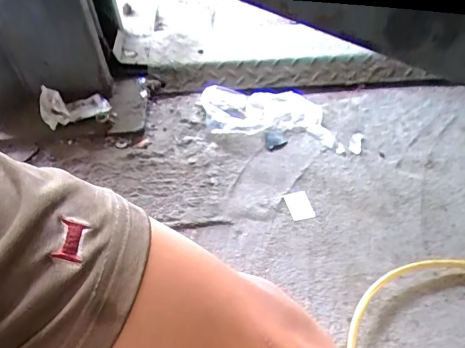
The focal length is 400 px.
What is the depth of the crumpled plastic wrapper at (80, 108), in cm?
88.0
